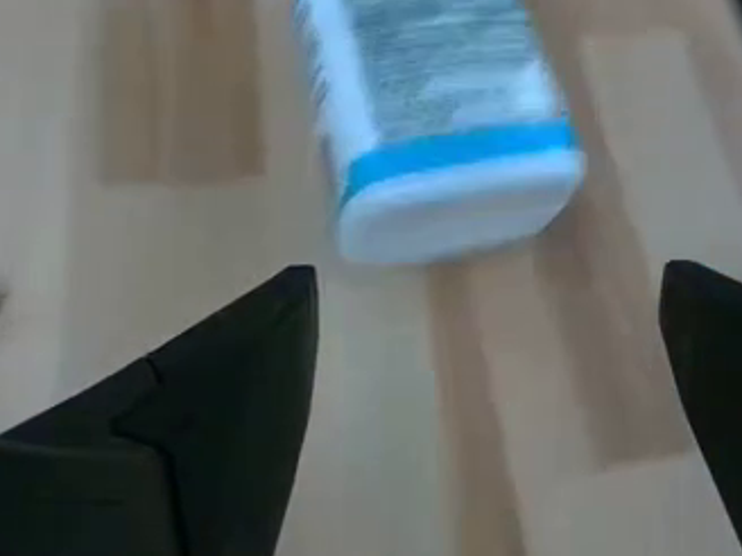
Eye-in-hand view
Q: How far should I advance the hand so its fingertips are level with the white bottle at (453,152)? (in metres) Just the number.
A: 0.033
